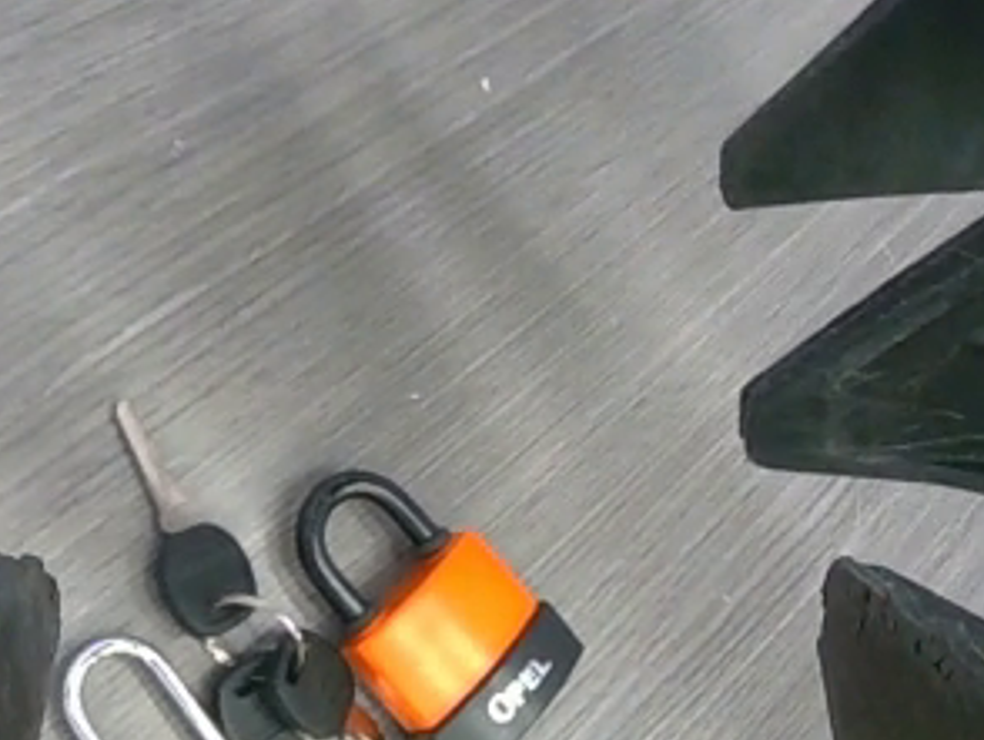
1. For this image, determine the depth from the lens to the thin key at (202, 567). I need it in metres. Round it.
Depth: 0.28 m.
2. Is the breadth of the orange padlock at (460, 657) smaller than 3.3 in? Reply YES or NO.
YES.
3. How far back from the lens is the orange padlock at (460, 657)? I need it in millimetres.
294 mm from the camera.
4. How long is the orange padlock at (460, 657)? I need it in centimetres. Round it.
Roughly 7 cm.
